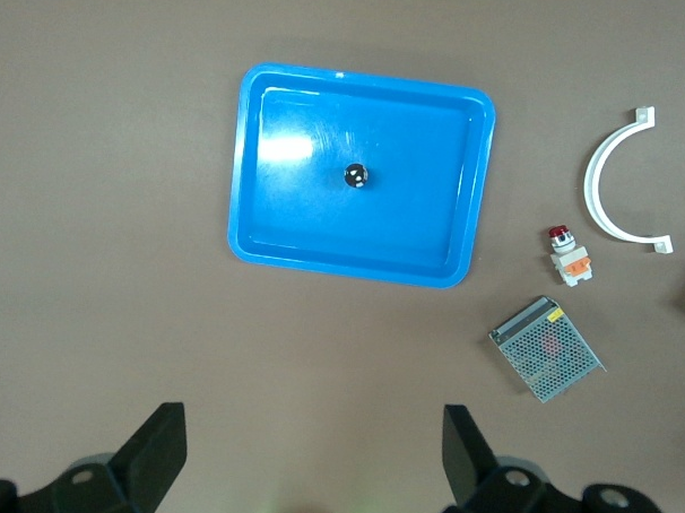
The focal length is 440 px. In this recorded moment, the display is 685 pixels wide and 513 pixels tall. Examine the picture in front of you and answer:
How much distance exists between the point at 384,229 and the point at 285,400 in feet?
0.981

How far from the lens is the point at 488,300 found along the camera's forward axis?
631 mm

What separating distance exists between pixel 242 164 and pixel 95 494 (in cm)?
52.5

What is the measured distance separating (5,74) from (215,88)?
29.1cm

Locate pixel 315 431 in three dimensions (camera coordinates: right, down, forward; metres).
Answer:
(-0.041, 0.269, 0.669)

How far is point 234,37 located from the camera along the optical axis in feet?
1.920

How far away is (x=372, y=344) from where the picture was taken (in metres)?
0.646

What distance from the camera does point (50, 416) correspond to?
0.678 metres

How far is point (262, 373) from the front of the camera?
65.7 cm

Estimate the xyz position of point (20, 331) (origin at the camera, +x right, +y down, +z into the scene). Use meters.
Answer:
(-0.489, 0.114, 0.657)

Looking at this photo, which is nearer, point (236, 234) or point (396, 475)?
point (236, 234)

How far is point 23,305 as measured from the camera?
650mm

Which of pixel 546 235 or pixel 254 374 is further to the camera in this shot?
pixel 254 374

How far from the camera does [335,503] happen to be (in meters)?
0.688

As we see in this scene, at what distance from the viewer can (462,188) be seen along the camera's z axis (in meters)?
0.602

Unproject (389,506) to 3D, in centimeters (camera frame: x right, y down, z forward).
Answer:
(7.5, 39.8, 68.6)

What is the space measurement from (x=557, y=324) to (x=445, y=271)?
16.8 cm

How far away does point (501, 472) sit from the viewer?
0.107 metres

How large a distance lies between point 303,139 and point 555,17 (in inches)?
14.37

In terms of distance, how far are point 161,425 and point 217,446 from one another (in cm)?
61.6
